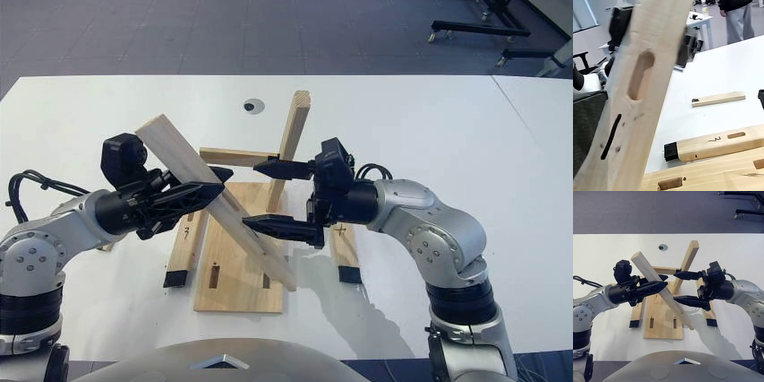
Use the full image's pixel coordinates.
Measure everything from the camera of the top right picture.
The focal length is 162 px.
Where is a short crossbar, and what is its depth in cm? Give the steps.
Position in the image: (718, 99)
Edge pixels: (691, 102), (744, 95)
Apparent size = √((744 - 691)² + (102 - 95)²) = 53 px
True size ≈ 13.3 cm
Depth = focal length · true size / apparent size = 162 · 13.3 / 53 = 40.7 cm
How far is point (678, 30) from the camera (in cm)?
11.1
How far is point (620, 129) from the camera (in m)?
0.105
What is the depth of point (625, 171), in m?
0.106
